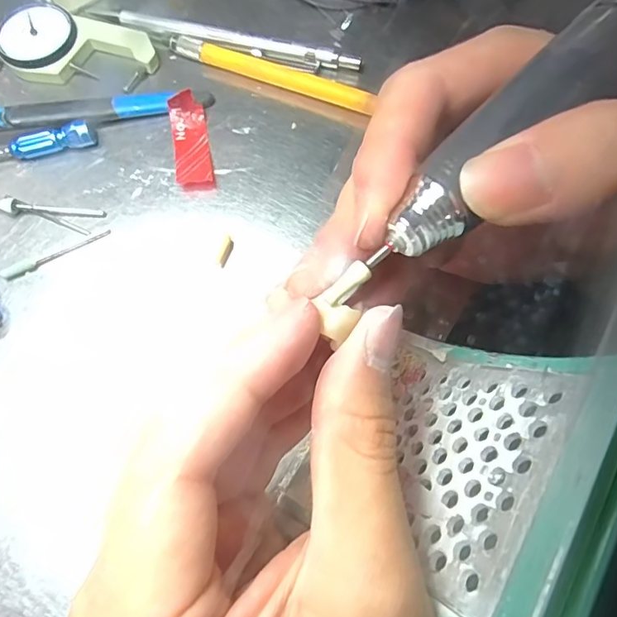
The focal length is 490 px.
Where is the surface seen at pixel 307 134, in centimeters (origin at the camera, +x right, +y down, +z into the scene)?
(-0.1, -7.9, 22.3)

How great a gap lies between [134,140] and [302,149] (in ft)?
0.254

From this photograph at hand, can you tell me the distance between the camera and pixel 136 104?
22.2 centimetres

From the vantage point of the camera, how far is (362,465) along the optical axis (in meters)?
0.106

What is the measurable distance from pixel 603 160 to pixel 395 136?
4.4 cm

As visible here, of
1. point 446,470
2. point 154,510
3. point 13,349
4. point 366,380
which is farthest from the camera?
point 13,349

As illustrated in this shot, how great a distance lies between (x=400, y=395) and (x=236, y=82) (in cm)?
17.0

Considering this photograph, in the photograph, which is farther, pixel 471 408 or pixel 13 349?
pixel 13 349

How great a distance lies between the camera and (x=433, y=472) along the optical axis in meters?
0.140

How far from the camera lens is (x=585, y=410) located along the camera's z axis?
117 millimetres

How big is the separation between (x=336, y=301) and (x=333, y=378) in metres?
0.018

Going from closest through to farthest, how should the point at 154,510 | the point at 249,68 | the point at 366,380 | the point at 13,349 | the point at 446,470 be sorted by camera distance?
the point at 154,510, the point at 366,380, the point at 446,470, the point at 13,349, the point at 249,68

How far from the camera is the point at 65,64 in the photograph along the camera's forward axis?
233 millimetres

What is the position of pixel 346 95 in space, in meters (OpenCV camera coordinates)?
(0.017, -0.097, 0.223)

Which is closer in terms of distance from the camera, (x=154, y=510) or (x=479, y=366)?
(x=154, y=510)

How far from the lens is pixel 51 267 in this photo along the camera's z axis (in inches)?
7.93

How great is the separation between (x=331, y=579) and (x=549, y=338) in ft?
0.327

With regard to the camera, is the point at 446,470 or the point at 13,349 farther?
the point at 13,349

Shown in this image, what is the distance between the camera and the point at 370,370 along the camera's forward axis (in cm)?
11.1

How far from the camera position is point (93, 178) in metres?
0.216

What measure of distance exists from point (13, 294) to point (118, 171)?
0.069m

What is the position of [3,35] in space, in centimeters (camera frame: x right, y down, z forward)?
(-14.6, -13.1, 23.1)

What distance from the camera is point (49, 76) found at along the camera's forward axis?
23.1cm
